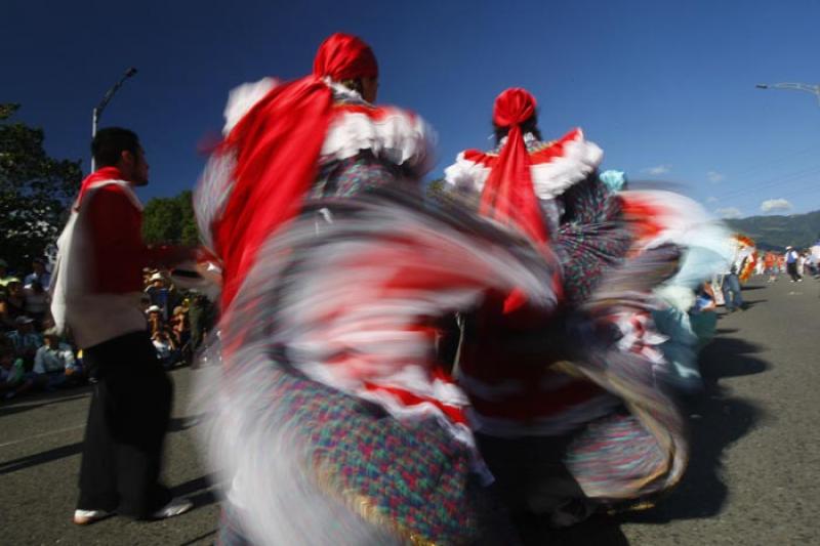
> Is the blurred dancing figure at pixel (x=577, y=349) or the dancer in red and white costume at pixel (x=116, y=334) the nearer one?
blurred dancing figure
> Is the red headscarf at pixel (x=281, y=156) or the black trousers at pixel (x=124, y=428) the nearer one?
red headscarf
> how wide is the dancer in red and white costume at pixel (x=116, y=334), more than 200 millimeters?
yes
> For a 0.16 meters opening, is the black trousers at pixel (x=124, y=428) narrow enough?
no
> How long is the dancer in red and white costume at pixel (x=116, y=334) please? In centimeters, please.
183.0
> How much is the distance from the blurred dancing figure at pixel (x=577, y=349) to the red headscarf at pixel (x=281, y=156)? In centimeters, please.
126.7
